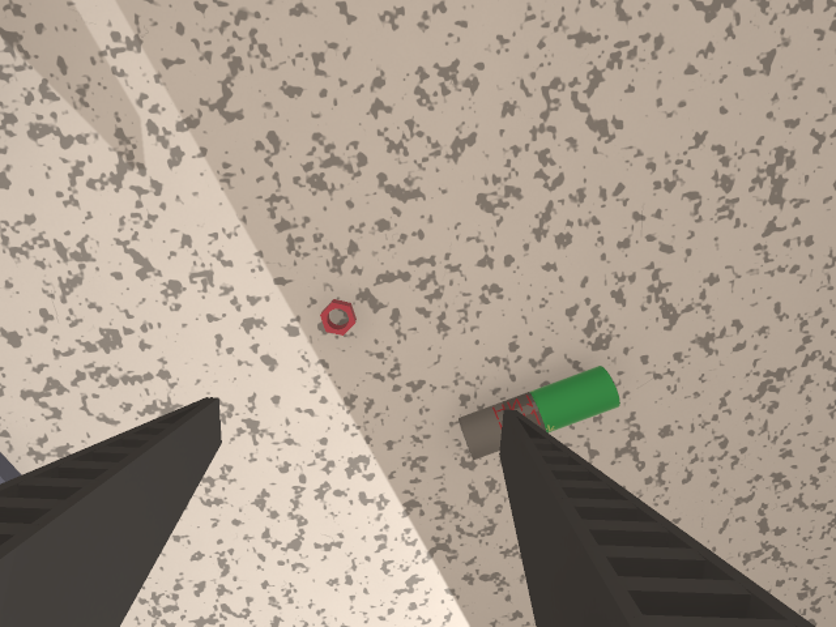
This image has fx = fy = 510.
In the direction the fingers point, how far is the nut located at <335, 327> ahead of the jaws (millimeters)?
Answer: 47 millimeters
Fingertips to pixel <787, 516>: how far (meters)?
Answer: 0.176 meters
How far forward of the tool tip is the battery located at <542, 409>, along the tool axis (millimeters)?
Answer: 40 millimeters
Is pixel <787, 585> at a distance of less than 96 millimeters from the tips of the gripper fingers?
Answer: Nope
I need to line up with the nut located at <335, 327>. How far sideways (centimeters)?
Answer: Left: 1.3 centimeters
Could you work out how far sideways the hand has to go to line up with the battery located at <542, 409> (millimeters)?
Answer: Right: 52 millimeters
